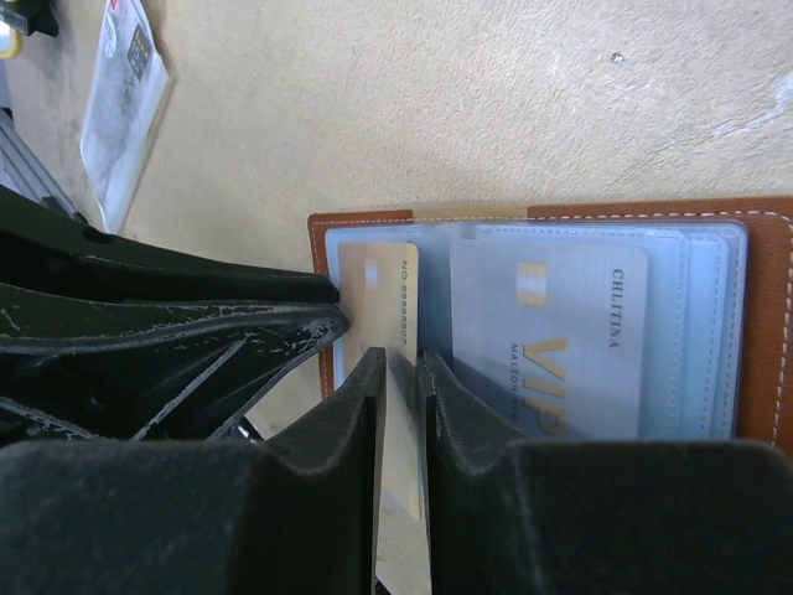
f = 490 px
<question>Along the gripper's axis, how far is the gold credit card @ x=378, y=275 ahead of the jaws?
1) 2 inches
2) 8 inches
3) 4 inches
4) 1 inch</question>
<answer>4</answer>
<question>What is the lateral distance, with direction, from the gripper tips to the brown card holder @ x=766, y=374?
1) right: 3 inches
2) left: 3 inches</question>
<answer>1</answer>
